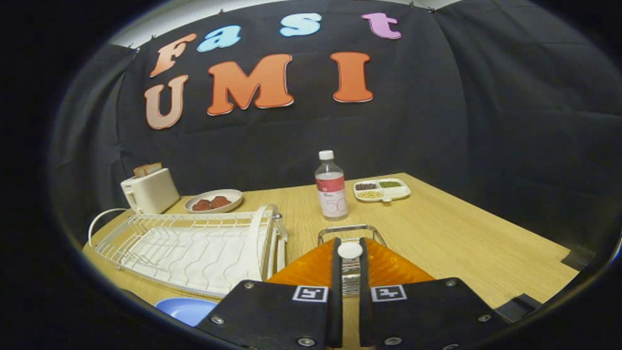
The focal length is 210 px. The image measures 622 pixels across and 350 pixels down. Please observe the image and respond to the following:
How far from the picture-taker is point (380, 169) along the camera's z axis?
0.782 metres

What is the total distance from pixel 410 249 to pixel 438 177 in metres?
0.632

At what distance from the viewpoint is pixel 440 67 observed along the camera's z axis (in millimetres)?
651

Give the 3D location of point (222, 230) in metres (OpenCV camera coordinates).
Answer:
(-0.206, 0.143, 0.430)

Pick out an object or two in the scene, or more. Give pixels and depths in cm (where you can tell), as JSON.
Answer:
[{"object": "blue plate", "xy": [186, 310]}, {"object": "dish rack", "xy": [192, 246], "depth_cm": 36.1}, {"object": "wire basket", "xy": [351, 229]}]

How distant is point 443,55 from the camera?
631 millimetres

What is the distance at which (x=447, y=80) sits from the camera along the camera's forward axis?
2.193 feet

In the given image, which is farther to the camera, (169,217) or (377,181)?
(377,181)

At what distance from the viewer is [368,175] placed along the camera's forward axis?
0.785 metres

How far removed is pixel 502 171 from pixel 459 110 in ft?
1.228

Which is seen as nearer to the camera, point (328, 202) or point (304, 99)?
point (328, 202)

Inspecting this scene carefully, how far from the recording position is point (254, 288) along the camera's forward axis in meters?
0.073

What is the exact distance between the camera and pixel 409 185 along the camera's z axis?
0.600 m

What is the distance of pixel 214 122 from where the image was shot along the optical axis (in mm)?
702

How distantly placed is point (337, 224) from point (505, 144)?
2.631 feet

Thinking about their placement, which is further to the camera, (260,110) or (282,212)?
(260,110)

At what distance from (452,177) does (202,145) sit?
1.082 m

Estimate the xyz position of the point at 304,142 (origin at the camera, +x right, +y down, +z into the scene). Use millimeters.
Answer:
(-23, -131, 737)
